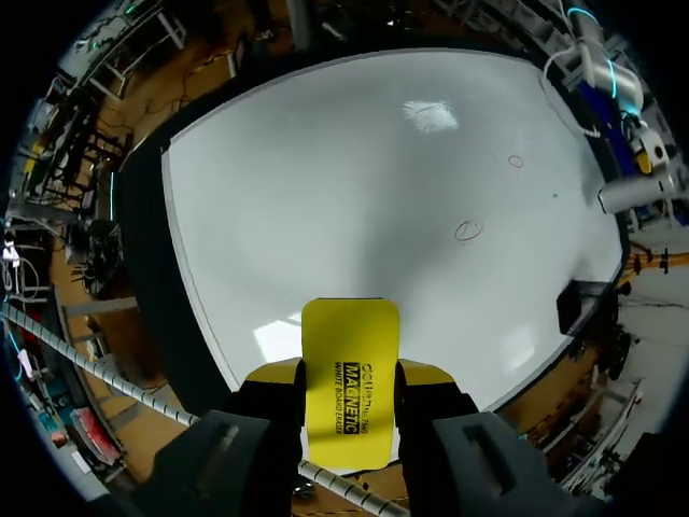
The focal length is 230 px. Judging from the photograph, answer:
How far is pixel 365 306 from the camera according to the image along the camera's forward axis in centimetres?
10.1

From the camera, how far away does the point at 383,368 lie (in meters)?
0.094

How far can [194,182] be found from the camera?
239mm

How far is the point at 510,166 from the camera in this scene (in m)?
0.248

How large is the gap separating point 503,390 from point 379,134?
39.7 cm

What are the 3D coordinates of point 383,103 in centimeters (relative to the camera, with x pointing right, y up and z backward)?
(4.5, 21.3, -24.6)

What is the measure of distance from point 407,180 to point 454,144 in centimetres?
9.4

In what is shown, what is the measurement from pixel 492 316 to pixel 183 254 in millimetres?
404

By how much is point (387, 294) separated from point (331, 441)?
17.0 centimetres

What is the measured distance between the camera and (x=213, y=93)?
247mm

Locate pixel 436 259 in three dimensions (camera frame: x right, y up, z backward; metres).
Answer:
(0.097, 0.005, -0.242)

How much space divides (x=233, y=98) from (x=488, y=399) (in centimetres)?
58.6

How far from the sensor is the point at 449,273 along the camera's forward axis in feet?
0.795

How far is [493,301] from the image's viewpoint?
243 mm

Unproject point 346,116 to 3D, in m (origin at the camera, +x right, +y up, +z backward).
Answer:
(-0.005, 0.186, -0.244)

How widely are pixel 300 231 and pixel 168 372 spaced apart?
303mm

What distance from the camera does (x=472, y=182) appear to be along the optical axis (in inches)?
9.66

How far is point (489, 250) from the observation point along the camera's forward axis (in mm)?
244
